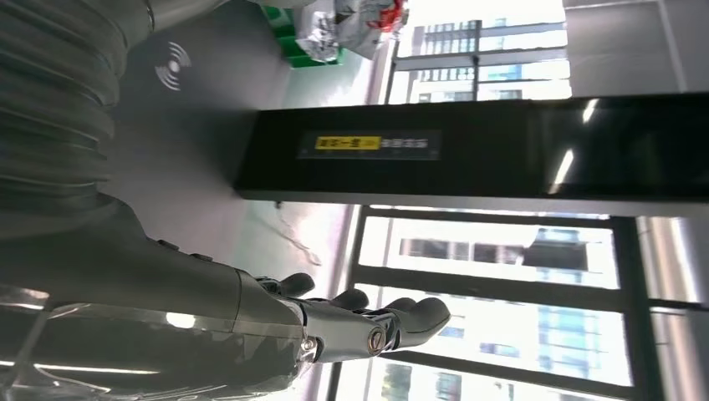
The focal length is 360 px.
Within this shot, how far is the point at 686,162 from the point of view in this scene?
1.364 feet

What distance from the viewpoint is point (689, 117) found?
434 millimetres

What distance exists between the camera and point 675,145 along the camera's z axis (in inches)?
16.77

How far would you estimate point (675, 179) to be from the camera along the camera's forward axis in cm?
41.2

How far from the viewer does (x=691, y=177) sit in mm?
409

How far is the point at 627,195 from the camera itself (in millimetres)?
420

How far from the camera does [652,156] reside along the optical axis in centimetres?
42.8
